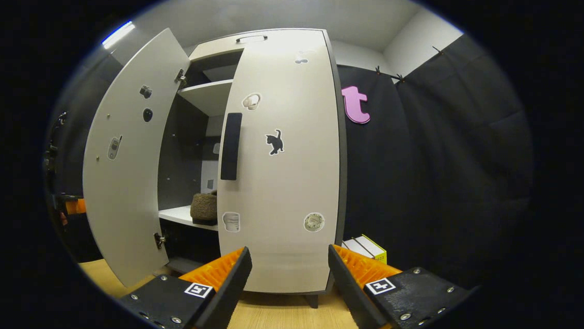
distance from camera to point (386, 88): 0.909 metres
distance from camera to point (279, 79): 0.353 metres
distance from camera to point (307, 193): 0.317 metres
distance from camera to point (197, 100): 0.534 metres
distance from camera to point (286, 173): 0.319 metres
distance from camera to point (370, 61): 1.231 metres
